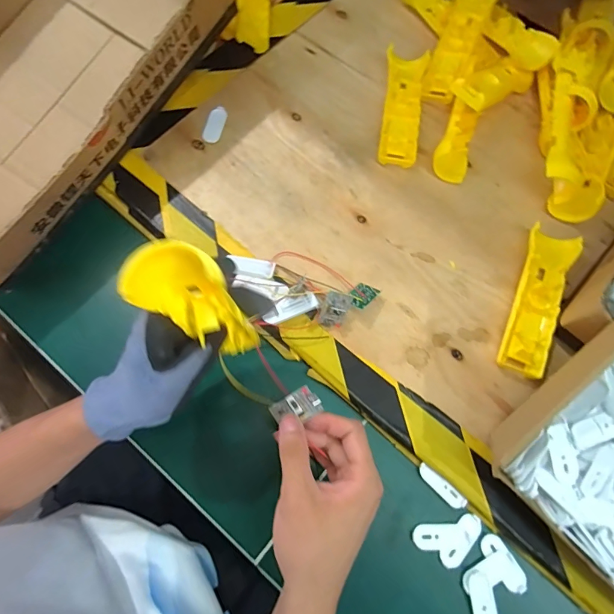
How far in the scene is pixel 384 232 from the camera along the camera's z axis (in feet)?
1.484

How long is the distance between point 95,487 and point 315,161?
0.464 meters

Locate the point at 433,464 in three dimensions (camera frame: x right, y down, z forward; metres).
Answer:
(0.118, 0.146, 0.380)

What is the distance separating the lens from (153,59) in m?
0.397

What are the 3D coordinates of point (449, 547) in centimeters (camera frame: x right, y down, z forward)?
(12.7, 21.4, 36.5)

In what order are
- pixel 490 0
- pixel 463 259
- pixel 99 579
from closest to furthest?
pixel 99 579, pixel 463 259, pixel 490 0

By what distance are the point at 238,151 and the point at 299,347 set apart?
24.1 cm

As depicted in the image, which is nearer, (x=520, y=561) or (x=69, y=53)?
(x=520, y=561)

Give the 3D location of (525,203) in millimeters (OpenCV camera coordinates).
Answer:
(255, -121, 478)

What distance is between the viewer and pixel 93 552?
0.370 m

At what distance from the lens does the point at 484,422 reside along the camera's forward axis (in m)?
0.387

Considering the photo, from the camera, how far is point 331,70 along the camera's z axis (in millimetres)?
528

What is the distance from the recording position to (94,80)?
0.474 metres

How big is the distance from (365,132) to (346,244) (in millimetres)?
152

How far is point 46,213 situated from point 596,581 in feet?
1.956

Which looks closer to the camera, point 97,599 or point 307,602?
point 307,602

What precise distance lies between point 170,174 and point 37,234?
0.485 feet

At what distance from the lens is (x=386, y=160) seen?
1.550ft

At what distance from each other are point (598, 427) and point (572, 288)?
16.3 centimetres

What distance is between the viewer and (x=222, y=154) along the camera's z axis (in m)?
0.472

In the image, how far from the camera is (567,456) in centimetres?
33.5

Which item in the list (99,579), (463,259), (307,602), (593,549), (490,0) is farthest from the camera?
(490,0)

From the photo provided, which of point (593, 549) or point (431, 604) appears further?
point (431, 604)
